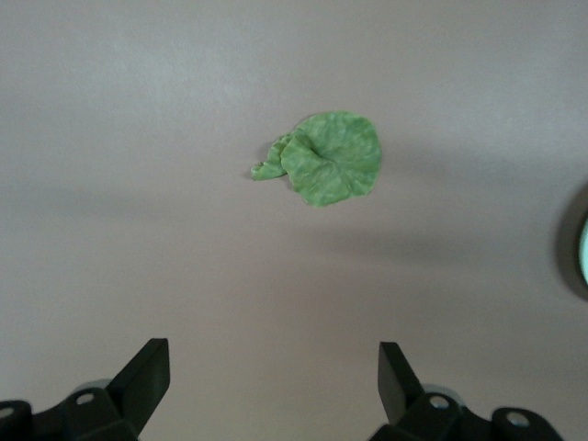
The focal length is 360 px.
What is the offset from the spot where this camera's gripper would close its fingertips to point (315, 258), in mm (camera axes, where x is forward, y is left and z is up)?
(282, -34, 20)

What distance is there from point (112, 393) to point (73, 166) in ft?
1.277

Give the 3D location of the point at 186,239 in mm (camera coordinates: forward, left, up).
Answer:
(443, 138, -18)

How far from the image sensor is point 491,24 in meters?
0.367

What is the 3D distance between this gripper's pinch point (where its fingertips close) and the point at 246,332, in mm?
329

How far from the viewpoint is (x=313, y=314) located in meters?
0.468

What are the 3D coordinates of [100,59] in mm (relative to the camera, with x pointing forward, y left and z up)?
(386, 215, 181)

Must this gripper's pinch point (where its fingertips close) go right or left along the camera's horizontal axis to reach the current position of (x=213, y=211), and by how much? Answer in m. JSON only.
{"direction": "left", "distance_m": 0.091}

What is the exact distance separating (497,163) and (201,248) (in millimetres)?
366

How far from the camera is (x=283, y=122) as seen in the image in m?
0.401

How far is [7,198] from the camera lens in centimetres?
43.3

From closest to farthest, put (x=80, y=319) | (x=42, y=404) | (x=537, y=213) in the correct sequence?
1. (x=537, y=213)
2. (x=80, y=319)
3. (x=42, y=404)

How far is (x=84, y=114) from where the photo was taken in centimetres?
40.3

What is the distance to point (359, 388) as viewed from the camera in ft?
1.639

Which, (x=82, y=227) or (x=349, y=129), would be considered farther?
(x=82, y=227)

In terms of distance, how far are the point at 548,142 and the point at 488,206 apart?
0.307 feet

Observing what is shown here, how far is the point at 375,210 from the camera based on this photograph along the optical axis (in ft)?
1.402

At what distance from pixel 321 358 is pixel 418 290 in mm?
161

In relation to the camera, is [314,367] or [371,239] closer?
[371,239]

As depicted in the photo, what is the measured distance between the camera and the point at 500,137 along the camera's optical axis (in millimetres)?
399

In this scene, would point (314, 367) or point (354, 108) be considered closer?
point (354, 108)

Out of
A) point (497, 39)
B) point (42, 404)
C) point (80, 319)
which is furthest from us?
point (42, 404)

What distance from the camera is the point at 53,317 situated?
0.479 meters

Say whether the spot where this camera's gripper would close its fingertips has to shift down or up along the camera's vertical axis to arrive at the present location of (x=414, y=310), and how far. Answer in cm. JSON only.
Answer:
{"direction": "down", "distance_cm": 5.1}

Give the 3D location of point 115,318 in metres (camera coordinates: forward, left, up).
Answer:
(0.478, 0.245, -0.127)

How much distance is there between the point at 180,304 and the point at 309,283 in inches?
6.79

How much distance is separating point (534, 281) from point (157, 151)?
49.0 centimetres
